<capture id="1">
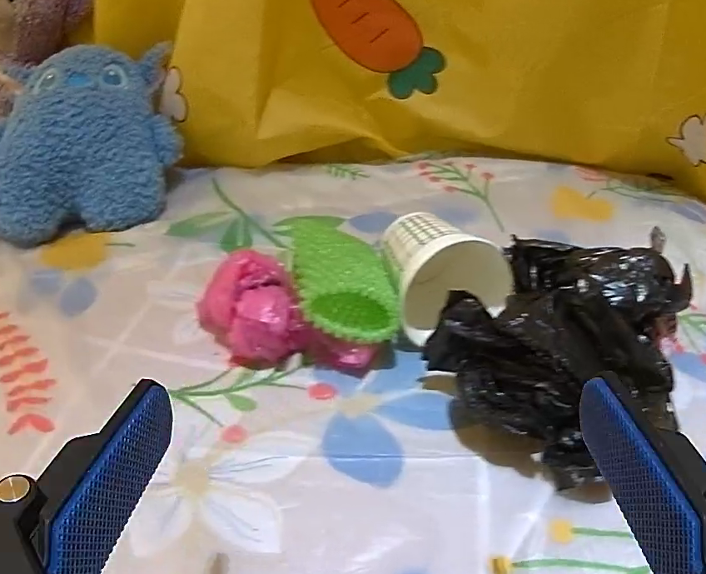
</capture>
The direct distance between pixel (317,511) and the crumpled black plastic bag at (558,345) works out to twelve centimetres.
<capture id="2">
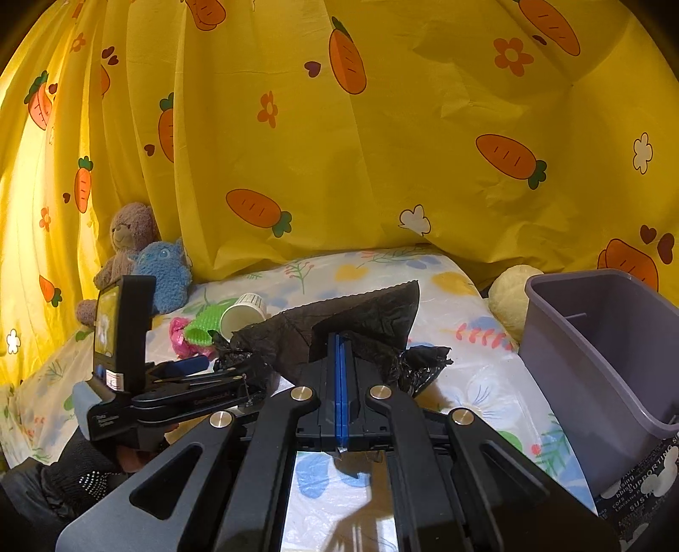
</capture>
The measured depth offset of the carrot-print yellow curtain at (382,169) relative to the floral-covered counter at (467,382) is eighteen centimetres.
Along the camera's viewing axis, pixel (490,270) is forty-nine centimetres out.
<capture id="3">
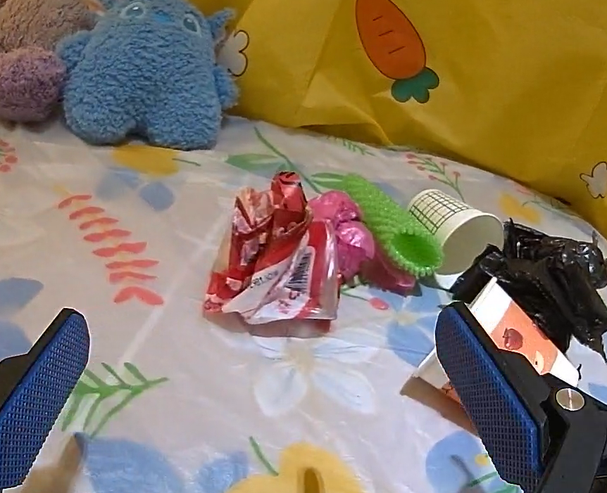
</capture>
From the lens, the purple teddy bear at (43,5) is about thirty-eight centimetres away.
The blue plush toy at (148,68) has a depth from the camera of thirty-seven centimetres.
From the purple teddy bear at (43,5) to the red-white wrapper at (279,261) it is forty-five centimetres.
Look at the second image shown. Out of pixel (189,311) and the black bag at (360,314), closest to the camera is the black bag at (360,314).
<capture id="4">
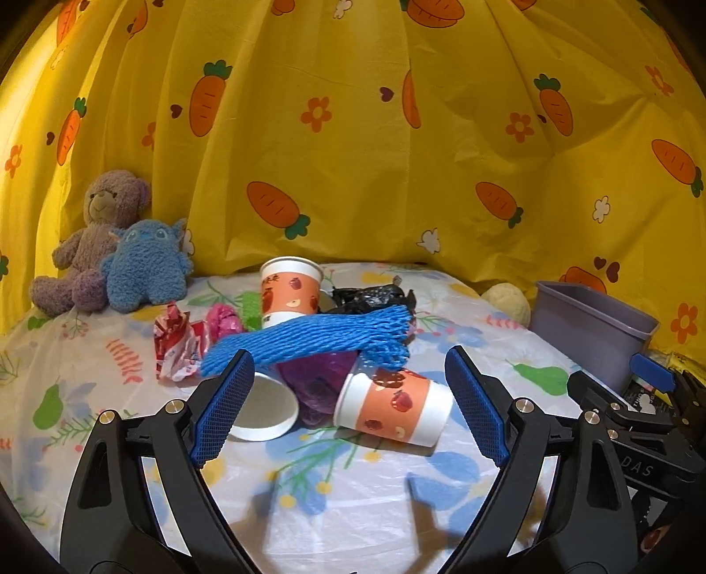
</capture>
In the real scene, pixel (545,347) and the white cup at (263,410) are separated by thirty-eight centimetres, point to point.
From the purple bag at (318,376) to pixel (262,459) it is eight centimetres.
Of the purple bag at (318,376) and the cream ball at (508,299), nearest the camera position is the purple bag.
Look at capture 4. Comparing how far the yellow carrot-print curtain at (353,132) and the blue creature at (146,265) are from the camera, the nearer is the blue creature.
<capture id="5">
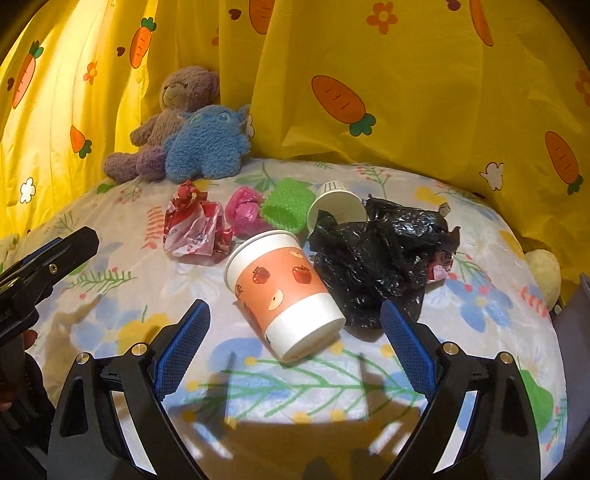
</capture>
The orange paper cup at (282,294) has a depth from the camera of fourteen centimetres.
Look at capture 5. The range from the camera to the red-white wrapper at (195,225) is twenty-three centimetres.
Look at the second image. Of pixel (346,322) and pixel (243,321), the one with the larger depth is pixel (243,321).
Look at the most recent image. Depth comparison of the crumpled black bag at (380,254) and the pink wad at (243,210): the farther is the pink wad.
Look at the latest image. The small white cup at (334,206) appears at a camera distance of twenty-four centimetres.
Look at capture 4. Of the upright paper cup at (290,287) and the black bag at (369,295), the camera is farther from the black bag.
